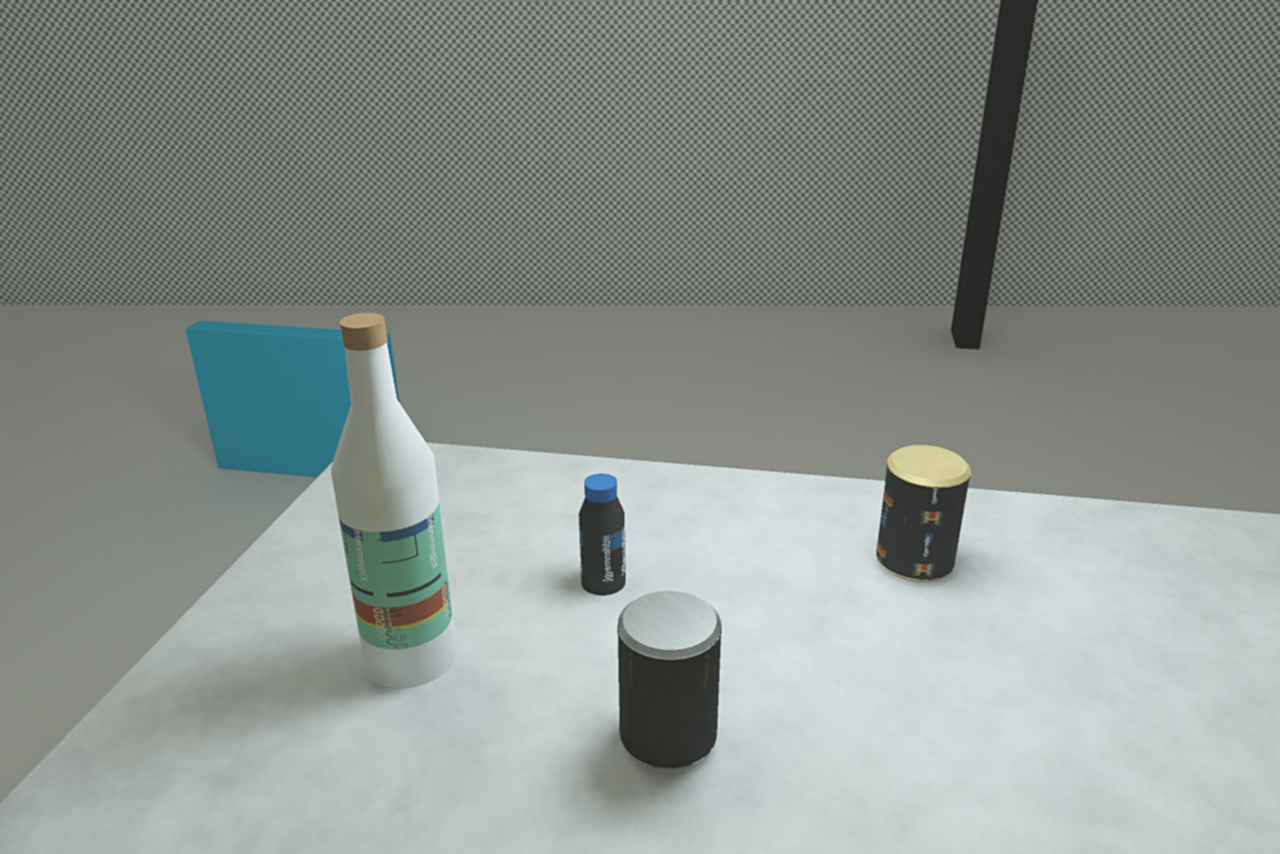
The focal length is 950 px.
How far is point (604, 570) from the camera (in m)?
0.864
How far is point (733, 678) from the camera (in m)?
0.777
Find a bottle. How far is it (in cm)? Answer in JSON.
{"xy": [602, 536], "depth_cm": 84.7}
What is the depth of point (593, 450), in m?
2.528
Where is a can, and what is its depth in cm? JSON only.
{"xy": [922, 512], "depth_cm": 85.6}
